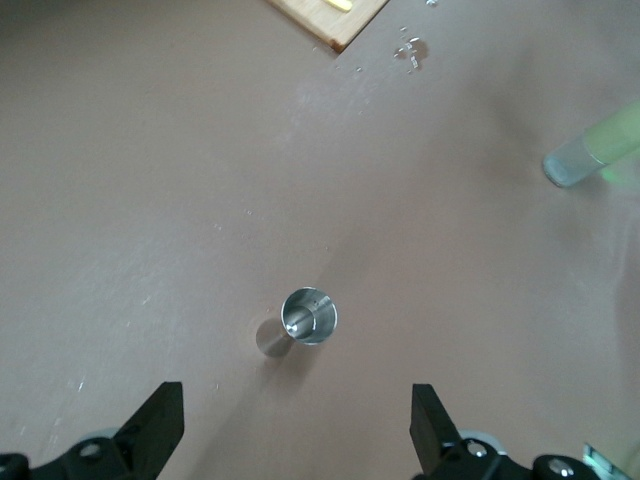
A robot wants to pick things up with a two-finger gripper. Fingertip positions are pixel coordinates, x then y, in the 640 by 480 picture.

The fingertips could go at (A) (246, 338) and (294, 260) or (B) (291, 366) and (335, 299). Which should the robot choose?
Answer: B

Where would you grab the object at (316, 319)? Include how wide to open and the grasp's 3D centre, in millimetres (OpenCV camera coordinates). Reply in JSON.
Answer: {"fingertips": [[283, 286], [322, 354]], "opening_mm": 69, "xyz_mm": [-18, 67, 344]}

